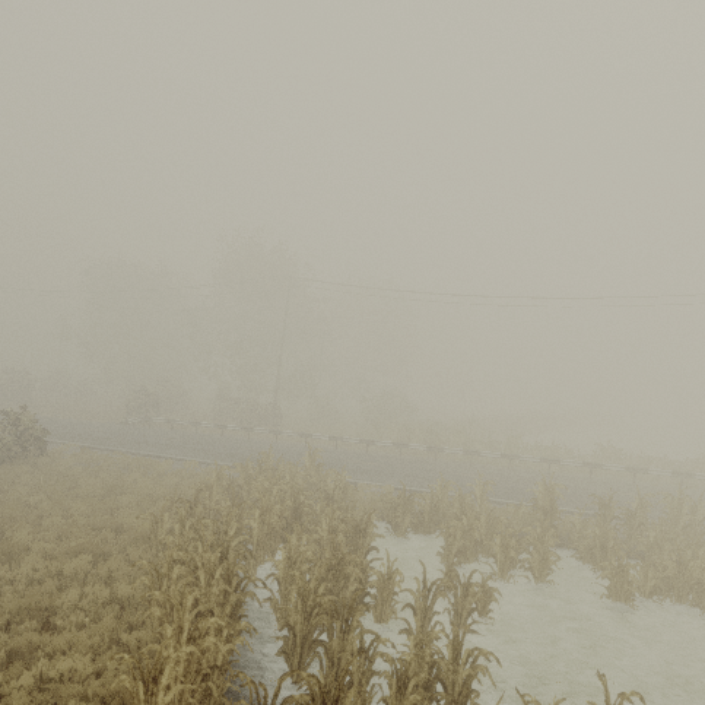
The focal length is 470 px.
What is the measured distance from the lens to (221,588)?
7293 millimetres

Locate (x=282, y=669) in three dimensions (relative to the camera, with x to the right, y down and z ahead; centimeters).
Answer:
(-120, 541, 759)

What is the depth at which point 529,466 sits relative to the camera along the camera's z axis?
26.9 meters

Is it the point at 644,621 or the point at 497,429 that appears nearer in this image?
the point at 644,621

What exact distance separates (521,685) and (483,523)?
5.03 meters

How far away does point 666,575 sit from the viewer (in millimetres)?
10976

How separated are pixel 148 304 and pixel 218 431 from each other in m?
24.7

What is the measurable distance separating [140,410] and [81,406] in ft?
41.0

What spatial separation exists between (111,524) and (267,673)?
765 centimetres

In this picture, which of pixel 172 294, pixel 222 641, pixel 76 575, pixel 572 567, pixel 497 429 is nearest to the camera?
pixel 222 641

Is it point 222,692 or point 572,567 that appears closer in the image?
point 222,692

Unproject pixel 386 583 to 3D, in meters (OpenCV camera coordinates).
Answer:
(0.67, 4.72, 9.22)

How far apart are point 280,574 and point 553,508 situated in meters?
9.05

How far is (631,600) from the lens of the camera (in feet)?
34.6

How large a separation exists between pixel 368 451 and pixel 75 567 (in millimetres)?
20545

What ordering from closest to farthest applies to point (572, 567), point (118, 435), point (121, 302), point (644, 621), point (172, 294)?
1. point (644, 621)
2. point (572, 567)
3. point (118, 435)
4. point (121, 302)
5. point (172, 294)

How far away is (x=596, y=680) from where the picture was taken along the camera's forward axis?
28.3 feet

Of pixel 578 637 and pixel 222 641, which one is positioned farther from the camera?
pixel 578 637

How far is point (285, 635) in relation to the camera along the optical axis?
7.82 meters
